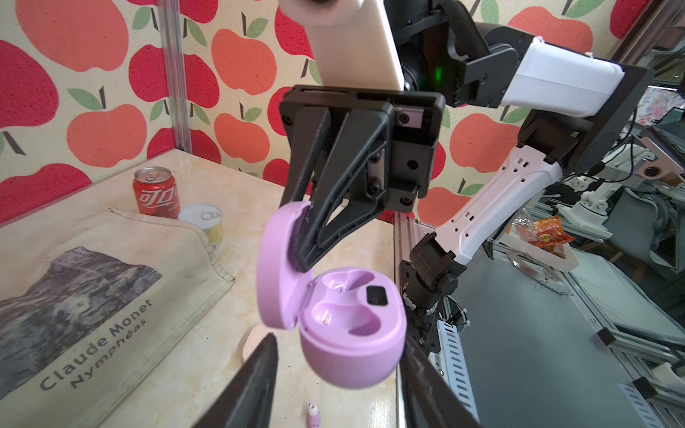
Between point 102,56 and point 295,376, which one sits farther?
point 102,56

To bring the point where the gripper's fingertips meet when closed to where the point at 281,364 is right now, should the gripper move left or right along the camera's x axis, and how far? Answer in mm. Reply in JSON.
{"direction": "left", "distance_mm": 84}

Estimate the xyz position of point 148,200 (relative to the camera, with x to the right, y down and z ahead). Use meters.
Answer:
(-0.338, -0.015, 0.426)

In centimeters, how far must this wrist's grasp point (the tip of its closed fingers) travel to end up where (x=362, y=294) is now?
2.1

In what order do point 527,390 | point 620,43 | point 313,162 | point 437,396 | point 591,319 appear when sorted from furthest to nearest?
1. point 591,319
2. point 620,43
3. point 527,390
4. point 313,162
5. point 437,396

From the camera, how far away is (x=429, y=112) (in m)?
0.13

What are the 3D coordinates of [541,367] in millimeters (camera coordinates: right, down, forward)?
(395, 288, 465)

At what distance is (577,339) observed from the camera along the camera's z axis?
54.5 cm

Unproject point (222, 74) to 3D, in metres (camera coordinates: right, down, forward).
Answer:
(-0.327, -0.359, 0.680)

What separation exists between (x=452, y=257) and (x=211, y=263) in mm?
422

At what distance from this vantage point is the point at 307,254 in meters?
0.10

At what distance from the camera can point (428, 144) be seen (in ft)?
0.44

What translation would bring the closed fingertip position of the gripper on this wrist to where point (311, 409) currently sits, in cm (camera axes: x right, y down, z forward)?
(-3.4, 19.0, 21.3)

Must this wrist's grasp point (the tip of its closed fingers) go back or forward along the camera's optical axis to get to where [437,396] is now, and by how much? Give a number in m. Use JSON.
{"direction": "back", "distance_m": 0.031}

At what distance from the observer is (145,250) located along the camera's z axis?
367mm

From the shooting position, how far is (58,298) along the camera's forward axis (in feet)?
0.90

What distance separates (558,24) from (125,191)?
0.99 m

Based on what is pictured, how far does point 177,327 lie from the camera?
13.84 inches

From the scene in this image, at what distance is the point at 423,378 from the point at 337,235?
0.250 feet

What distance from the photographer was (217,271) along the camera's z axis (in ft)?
1.43

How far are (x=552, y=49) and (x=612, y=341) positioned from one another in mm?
677

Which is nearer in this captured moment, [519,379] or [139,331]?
[139,331]

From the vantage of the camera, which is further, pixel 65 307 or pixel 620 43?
pixel 620 43

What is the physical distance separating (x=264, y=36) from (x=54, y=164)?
1.735 feet

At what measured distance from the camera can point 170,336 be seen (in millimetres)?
341

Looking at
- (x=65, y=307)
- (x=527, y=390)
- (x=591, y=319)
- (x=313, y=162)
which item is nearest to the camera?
(x=313, y=162)

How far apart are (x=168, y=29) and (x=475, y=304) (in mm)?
1006
